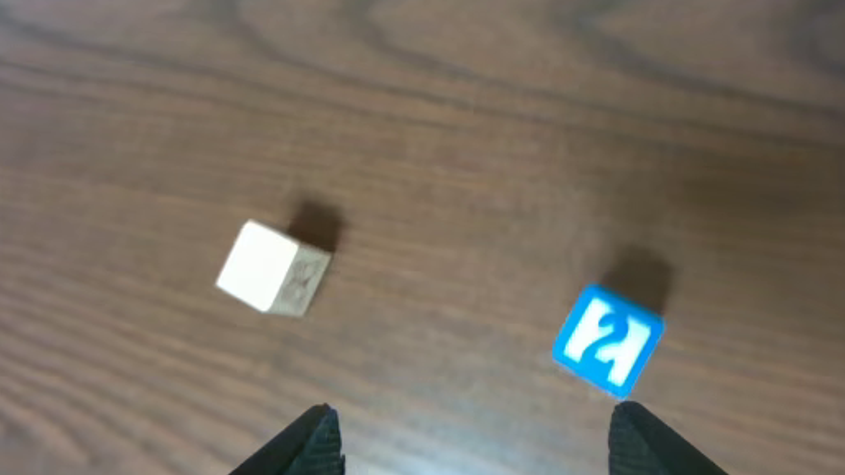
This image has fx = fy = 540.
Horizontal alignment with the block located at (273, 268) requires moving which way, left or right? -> That's left.
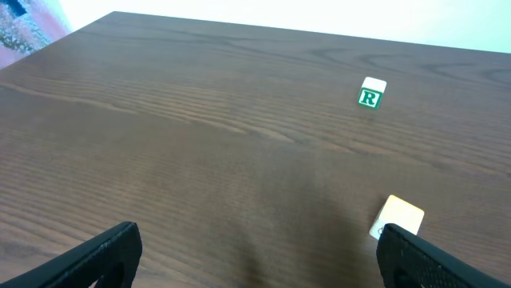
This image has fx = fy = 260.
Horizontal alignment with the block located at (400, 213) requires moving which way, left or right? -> That's right.
